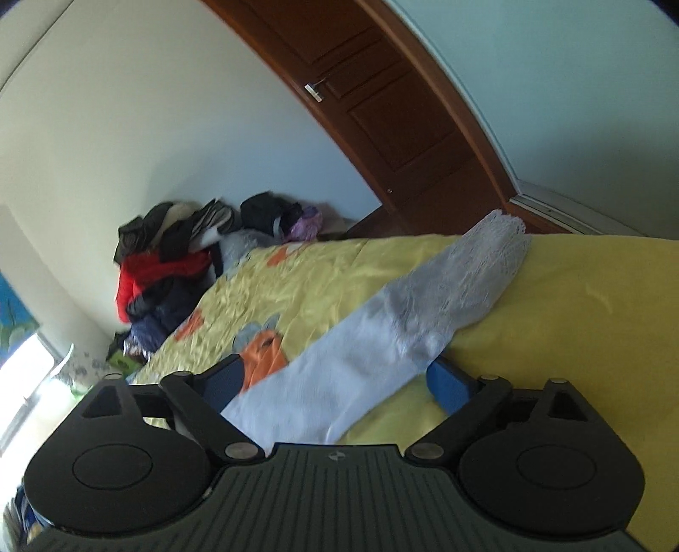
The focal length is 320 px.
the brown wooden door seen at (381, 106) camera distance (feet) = 5.5
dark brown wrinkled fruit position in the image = no dark brown wrinkled fruit in view
